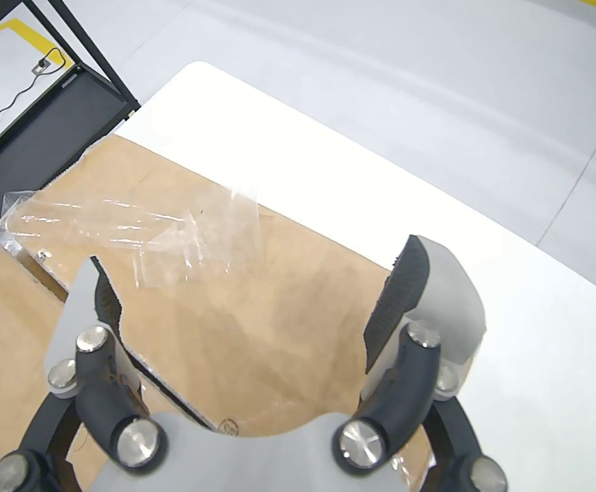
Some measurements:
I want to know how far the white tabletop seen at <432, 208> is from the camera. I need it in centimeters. Maybe 36.1 cm.
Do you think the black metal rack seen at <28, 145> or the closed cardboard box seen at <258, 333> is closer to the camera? The closer one is the closed cardboard box.
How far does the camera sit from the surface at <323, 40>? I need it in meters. Its depth is about 1.294 m.
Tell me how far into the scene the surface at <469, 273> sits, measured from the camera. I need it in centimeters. Roughly 33.3 cm.
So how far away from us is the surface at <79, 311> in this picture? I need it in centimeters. Somewhere near 8.3 cm.
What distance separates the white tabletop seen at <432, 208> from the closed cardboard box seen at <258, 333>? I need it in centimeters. 27.1 cm or so.
